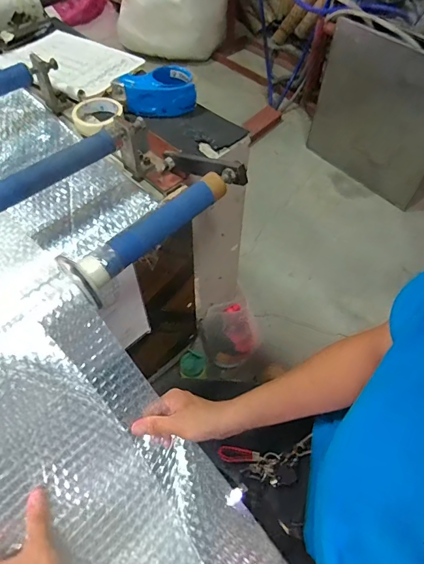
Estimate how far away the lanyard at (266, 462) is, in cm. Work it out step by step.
Edges: (217, 453), (311, 440)
Real size ≈ 12.8 cm
Size in pixels = √((311 − 217)² + (453 − 440)²) = 95 px
Focal length ≈ 380 px
Distance from the camera = focal length × real size / size in pixels = 380 × 12.8 / 95 = 51.2 cm
